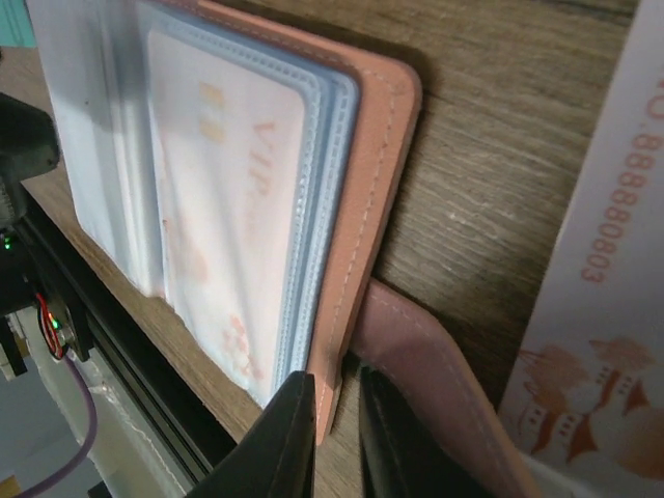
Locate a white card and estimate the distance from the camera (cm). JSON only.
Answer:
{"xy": [612, 259], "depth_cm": 5.3}

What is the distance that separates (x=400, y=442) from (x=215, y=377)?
123 mm

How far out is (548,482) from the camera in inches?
2.79

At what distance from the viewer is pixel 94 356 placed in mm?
317

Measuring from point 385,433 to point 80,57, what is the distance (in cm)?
13.3

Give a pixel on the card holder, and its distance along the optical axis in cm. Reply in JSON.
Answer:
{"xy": [379, 156], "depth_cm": 6.8}

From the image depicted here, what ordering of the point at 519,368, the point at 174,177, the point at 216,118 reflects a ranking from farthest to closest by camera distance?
the point at 174,177 > the point at 216,118 > the point at 519,368

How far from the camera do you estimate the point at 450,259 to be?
70 millimetres

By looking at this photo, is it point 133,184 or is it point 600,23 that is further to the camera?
point 133,184

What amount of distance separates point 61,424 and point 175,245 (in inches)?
153.67

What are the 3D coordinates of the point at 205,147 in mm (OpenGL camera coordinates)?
(-29, 24, -95)

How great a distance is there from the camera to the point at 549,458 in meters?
0.07

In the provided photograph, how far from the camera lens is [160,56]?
0.10 meters

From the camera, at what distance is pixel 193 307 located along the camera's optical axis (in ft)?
0.43

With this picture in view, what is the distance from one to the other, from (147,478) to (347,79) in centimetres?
38.9

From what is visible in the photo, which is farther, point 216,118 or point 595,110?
point 216,118

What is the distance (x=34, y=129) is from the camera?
3.88 inches

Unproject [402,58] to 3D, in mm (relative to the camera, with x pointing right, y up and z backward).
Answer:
(11, 30, -64)

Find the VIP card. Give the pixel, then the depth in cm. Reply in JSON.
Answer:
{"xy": [223, 229], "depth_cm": 10.1}

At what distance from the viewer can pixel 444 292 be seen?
7.3 centimetres
